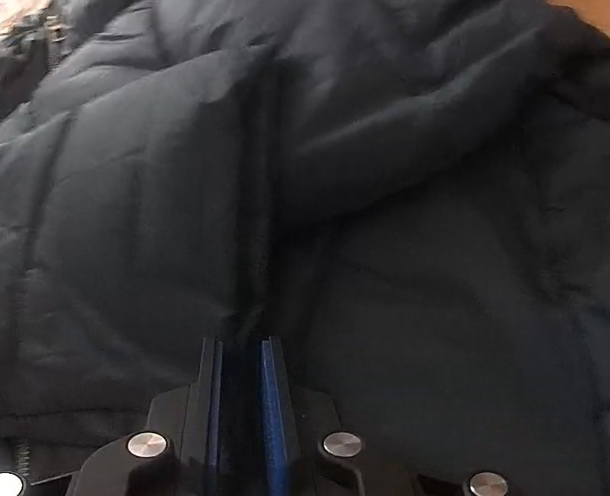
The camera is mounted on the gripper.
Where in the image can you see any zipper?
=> (23, 455)
